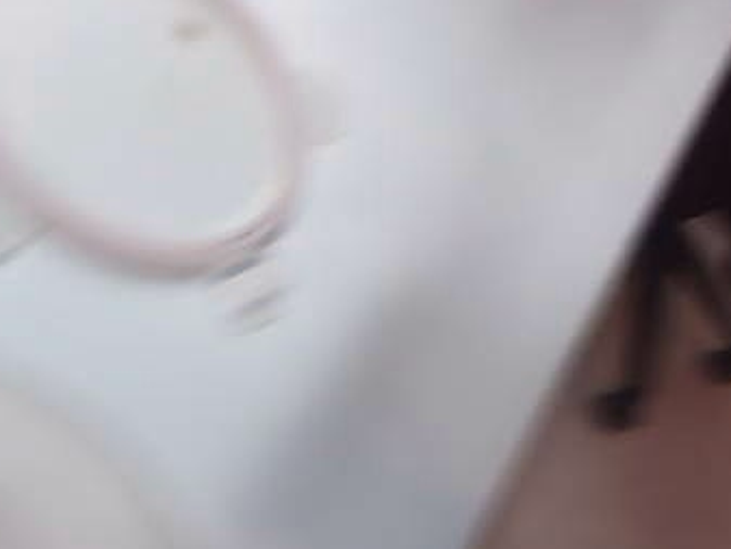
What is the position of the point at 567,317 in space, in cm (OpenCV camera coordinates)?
(9.9, 2.1, 49.5)

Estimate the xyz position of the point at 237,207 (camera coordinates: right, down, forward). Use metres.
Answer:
(-0.050, -0.027, 0.384)

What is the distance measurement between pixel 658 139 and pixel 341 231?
285mm

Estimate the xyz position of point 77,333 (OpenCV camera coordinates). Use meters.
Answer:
(-0.096, 0.020, 0.323)

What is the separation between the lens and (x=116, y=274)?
0.340 metres

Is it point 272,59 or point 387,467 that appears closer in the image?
point 387,467

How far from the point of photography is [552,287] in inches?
19.59

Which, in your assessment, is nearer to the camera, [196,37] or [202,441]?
[202,441]

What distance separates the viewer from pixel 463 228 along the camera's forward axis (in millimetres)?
471

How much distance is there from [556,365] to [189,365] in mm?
201

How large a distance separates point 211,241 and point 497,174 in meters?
0.188

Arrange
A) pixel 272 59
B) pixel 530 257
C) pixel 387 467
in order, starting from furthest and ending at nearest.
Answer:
pixel 530 257 > pixel 272 59 > pixel 387 467

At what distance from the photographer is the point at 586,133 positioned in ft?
1.876

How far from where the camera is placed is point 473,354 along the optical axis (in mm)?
443

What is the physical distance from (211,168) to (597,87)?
0.987ft

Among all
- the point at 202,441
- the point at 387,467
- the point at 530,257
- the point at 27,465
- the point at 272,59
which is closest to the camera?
the point at 27,465

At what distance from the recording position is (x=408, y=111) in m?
0.477

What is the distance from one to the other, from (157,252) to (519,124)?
9.89 inches

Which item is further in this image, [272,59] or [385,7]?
[385,7]

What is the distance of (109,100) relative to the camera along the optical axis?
1.191 feet

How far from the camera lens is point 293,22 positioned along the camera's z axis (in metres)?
0.449

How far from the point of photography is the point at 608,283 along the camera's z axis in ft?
1.741

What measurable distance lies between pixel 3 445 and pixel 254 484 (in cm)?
9.1
